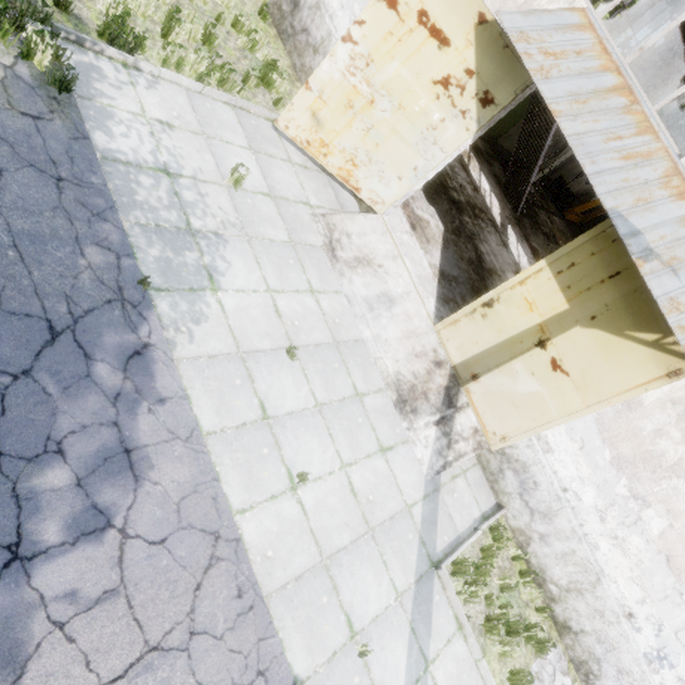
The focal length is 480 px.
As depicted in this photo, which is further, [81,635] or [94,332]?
[94,332]

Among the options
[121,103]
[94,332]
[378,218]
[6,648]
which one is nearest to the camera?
[6,648]

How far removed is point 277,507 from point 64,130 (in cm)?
552

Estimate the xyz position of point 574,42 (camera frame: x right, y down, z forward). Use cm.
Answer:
(357, -457, 742)

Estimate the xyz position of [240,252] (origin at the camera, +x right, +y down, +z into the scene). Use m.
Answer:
(-1.56, -1.38, 7.73)

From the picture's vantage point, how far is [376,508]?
704cm

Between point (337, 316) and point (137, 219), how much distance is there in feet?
11.4

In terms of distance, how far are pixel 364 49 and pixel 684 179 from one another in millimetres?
5464

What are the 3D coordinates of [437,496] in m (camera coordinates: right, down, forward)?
(1.69, 2.74, 8.15)

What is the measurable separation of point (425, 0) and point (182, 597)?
29.1 ft

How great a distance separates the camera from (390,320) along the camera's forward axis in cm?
946

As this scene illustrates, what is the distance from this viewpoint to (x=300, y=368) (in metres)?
7.39

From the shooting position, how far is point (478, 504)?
29.2 feet

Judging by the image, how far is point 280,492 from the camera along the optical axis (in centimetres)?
608

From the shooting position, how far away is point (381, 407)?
8.29 meters

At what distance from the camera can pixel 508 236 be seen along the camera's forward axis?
672 inches

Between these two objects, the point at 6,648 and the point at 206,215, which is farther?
the point at 206,215

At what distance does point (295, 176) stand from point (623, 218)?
20.0 feet

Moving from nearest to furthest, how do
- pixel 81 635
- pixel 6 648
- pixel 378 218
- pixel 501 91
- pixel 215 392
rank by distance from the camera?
1. pixel 6 648
2. pixel 81 635
3. pixel 215 392
4. pixel 501 91
5. pixel 378 218

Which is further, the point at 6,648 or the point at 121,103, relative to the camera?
the point at 121,103

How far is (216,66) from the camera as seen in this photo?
921cm

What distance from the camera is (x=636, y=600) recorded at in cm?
773

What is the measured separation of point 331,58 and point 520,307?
5.41m
